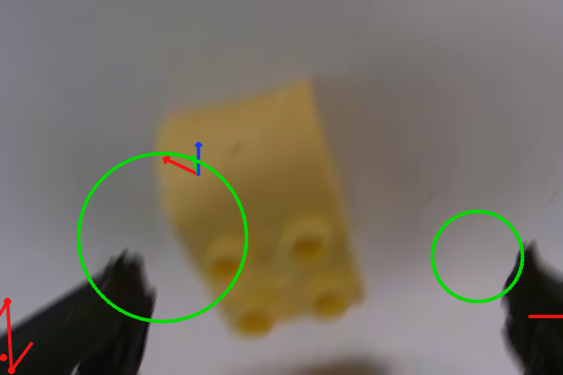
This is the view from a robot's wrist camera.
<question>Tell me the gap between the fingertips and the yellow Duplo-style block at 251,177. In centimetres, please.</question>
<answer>3.1 cm</answer>
